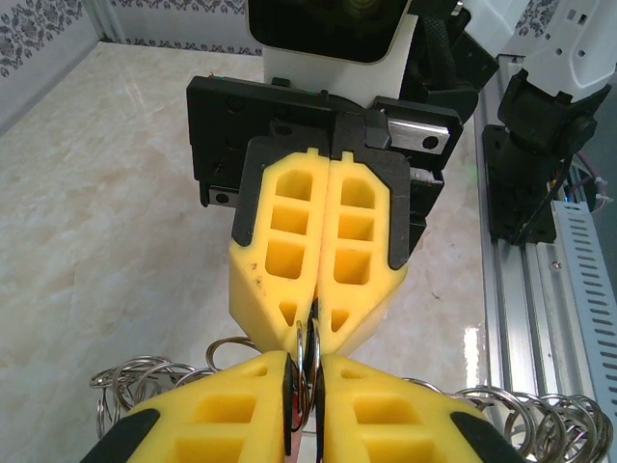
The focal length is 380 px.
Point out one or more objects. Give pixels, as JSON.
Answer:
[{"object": "keyring", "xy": [302, 340]}]

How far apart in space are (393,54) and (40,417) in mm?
409

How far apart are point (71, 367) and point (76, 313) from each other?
0.059m

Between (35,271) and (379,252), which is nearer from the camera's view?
(379,252)

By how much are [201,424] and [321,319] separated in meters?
0.045

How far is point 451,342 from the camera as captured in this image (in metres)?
0.365

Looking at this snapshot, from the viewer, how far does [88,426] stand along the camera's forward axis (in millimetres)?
332

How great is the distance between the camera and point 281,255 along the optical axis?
4.32 inches

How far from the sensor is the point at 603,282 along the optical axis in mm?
396

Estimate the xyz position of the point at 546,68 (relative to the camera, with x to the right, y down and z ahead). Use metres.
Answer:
(0.228, -0.154, 0.349)

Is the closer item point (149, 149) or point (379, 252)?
point (379, 252)

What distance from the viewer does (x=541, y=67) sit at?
0.352 m

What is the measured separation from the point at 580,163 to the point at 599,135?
0.095 meters

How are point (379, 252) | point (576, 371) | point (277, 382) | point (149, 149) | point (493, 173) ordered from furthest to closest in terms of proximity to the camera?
point (149, 149)
point (493, 173)
point (576, 371)
point (379, 252)
point (277, 382)

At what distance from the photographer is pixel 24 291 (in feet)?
1.365

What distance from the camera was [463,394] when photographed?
32.9cm

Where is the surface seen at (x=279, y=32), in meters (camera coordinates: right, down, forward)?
(-0.007, -0.062, 0.115)

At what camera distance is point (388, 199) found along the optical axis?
0.385 feet
